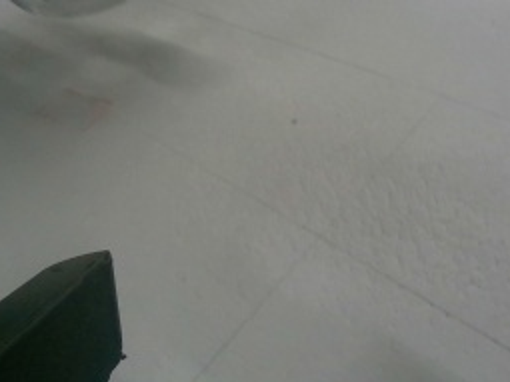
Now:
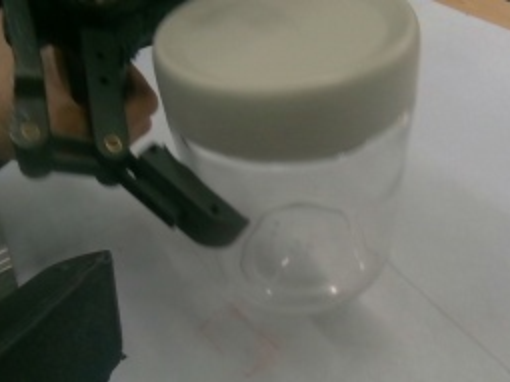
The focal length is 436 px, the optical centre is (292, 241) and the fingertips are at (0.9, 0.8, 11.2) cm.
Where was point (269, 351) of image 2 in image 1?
[103, 107]
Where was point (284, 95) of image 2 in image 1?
out of view
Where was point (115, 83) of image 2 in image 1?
out of view
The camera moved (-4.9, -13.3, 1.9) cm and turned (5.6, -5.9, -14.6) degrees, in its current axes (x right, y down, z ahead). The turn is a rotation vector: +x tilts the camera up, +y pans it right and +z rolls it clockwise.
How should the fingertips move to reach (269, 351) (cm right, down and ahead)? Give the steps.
In image 1: (103, 107)
Lens distortion: small
Without the rotation = (103, 107) rotated by (-5.6, 5.9, 14.6) degrees = (190, 121)
Parallax in y = 121 - 351 = -230 px
Pixels from centre = 121 - 241 = -120 px
Depth = (focal length × move down - pixels from centre × move ahead) / parallax = (436 × (-13.3) - (-120) × 1.9) / (-230) = (-5798.8 - (-228)) / (-230) = -5570.8 / (-230) = 24.2 cm
Right of the camera = (x - centre x) × depth / focal length = (269 - 292) × 24.2 / 436 = -1.3 cm
Down from the camera = (y - centre y) × depth / focal length = (351 - 241) × 24.2 / 436 = 6.1 cm
Offset = (right, down, depth) - fingertips = (-1.3, 6.1, 24.2) - (0.9, 0.8, 11.2) = (-2.2, 5.3, 13.0) cm
Between the fingers? no
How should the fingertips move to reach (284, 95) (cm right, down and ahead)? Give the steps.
In image 1: out of view, so can't triangulate
Estimated depth ≈ 15.9 cm
Right of the camera = (x - centre x) × depth / focal length = (284 - 292) × 15.9 / 436 = -0.3 cm
Down from the camera = (y - centre y) × depth / focal length = (95 - 241) × 15.9 / 436 = -5.3 cm
Offset = (right, down, depth) - fingertips = (-0.3, -5.3, 15.9) - (0.9, 0.8, 11.2) = (-1.2, -6.1, 4.7) cm
Between the fingers? no
